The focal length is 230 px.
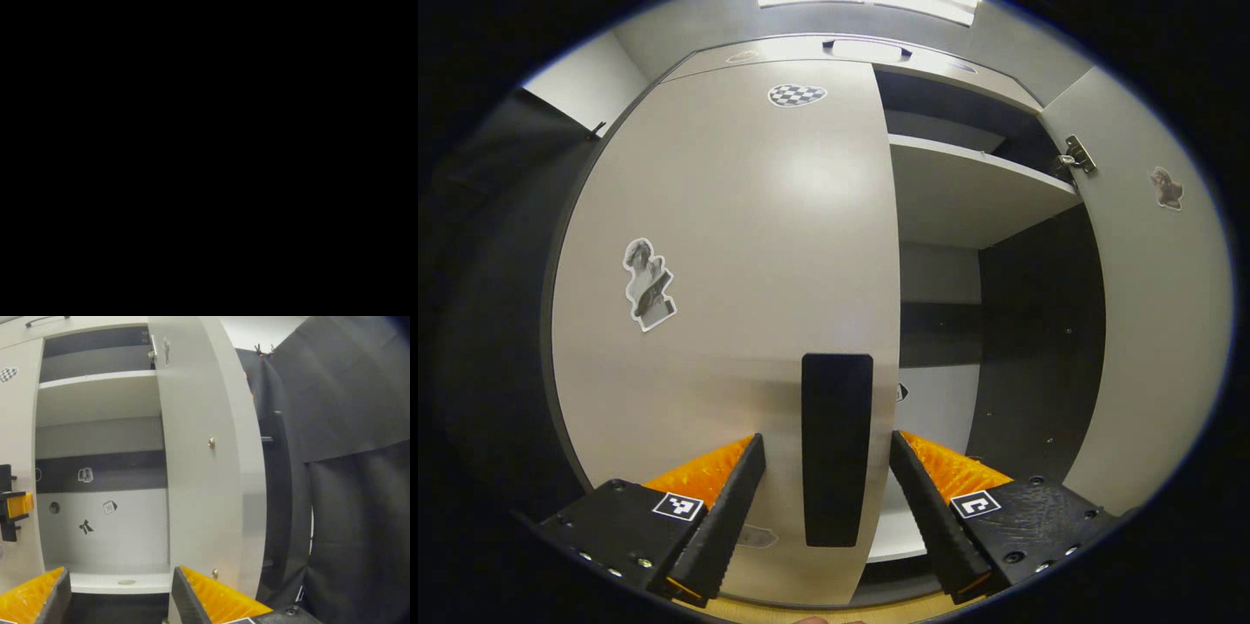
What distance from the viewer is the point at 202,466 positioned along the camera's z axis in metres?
0.173

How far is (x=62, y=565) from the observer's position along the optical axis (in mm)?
484

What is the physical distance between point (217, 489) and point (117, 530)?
0.523m

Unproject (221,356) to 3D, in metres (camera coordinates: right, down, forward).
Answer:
(0.016, -0.073, 0.115)

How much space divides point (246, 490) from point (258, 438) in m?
0.030

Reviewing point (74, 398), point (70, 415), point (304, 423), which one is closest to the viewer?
point (74, 398)

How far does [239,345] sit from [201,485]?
1.234m

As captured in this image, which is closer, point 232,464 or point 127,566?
point 232,464

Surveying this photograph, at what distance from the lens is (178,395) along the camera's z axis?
0.755 feet

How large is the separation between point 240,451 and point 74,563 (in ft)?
2.146

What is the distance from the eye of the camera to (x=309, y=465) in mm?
986

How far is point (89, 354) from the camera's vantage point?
1.434 feet

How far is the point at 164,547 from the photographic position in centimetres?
60.1

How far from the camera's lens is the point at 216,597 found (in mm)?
104

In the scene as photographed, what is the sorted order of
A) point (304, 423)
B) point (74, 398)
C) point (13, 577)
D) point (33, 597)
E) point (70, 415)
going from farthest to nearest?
point (304, 423) > point (70, 415) > point (74, 398) > point (13, 577) > point (33, 597)

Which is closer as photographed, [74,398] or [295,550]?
[74,398]

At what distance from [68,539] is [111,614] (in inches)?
11.30

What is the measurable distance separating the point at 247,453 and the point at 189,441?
105 millimetres

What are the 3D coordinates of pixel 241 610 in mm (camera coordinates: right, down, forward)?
(25, 74, 89)

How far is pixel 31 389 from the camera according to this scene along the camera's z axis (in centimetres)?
29.4

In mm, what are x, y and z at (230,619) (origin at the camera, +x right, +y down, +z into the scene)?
(20, 76, 83)

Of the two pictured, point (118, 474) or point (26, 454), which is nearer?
point (26, 454)

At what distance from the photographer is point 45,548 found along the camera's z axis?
0.502 m
